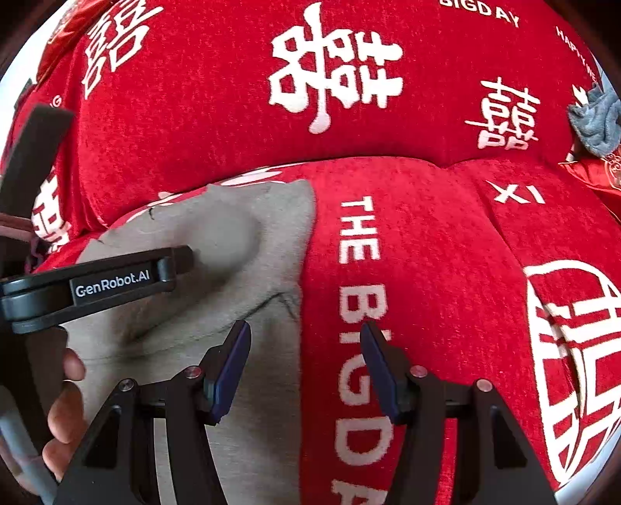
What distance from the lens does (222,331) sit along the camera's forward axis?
16.1 cm

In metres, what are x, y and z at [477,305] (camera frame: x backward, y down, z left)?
(-0.147, 0.031, -0.134)

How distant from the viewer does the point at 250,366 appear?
140mm

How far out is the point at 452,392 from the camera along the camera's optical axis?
0.067 meters

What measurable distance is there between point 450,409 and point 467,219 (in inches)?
9.18

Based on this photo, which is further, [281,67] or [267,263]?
[281,67]

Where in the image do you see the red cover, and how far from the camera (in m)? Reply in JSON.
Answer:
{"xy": [427, 272], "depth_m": 0.176}

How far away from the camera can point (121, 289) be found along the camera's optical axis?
8.0 centimetres

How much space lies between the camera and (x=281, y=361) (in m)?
0.136

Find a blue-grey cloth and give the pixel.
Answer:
(596,121)

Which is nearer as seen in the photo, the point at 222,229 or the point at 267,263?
the point at 267,263

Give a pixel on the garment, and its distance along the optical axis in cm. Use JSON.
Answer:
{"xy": [241, 241], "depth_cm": 22.8}

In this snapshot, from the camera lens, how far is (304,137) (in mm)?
315

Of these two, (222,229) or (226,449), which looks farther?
(222,229)

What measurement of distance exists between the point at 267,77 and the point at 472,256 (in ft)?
1.074

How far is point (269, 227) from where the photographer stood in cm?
23.4

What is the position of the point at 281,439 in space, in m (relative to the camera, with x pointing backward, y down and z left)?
(-0.109, 0.099, 0.013)

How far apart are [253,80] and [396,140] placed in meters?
0.230

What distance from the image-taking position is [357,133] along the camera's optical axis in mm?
306

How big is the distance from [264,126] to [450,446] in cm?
39.8
